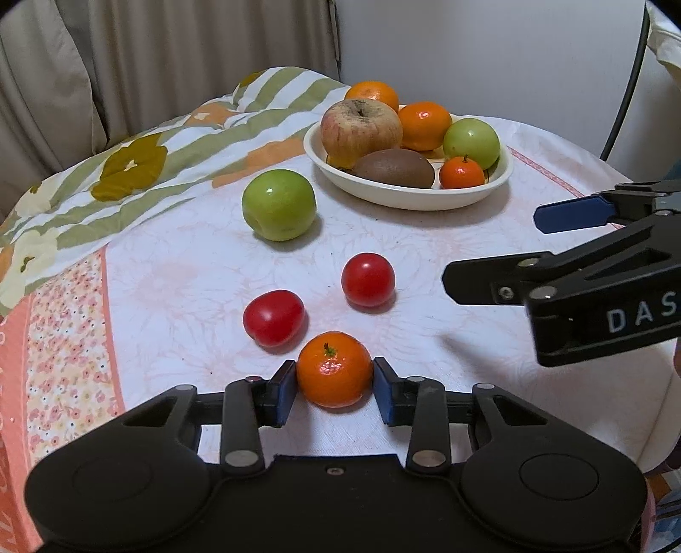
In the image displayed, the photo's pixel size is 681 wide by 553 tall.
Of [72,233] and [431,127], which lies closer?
[431,127]

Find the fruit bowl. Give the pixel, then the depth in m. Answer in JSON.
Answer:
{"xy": [409, 198], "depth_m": 0.215}

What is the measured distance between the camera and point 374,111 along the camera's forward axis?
238 mm

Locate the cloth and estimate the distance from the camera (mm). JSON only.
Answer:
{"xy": [426, 264], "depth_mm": 211}

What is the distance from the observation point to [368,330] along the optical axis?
0.182 meters

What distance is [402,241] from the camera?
226mm

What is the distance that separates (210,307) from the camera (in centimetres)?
19.8

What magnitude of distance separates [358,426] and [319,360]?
0.043 m

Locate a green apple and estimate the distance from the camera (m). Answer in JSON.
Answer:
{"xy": [279, 205], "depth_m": 0.201}

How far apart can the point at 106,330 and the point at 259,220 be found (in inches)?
5.60

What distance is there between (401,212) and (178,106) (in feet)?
4.013

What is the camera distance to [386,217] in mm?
244

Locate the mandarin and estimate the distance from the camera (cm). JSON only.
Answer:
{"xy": [334, 369], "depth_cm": 13.3}

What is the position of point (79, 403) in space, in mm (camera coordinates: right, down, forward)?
(-173, 73, 153)

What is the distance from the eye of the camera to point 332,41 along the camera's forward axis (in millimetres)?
1063

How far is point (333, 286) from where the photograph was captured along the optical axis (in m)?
0.204

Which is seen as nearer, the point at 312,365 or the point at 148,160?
the point at 312,365

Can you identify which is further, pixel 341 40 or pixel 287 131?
pixel 341 40

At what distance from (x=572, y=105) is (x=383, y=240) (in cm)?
76.7

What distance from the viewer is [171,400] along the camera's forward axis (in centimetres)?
8.8

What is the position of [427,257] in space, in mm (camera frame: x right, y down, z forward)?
(65, -27, 216)
